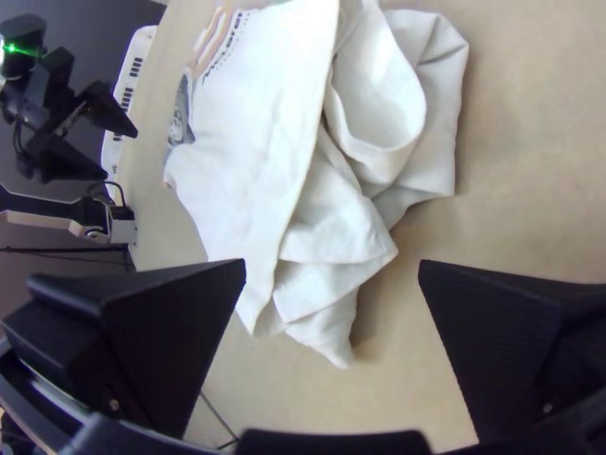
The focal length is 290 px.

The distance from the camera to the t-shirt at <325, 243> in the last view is 14.5 cm.
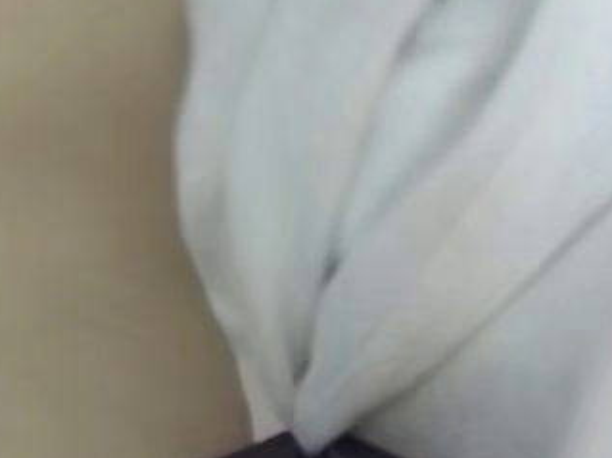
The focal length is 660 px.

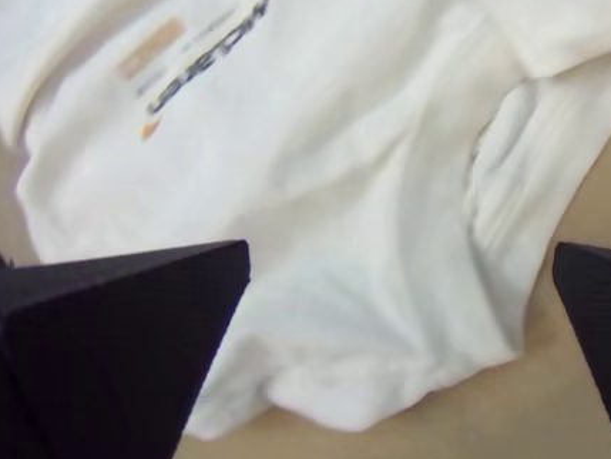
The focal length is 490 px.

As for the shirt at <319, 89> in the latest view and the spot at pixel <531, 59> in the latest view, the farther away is the shirt at <319, 89> in the latest view.
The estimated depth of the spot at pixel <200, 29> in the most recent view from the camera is 20.4 cm.
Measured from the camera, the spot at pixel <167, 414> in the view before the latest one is 15.6 cm away.
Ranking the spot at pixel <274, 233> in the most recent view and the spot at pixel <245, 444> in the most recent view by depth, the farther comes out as the spot at pixel <245, 444> in the most recent view.
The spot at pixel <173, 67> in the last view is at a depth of 20.8 cm.
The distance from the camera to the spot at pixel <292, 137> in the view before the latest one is 12.3 cm.
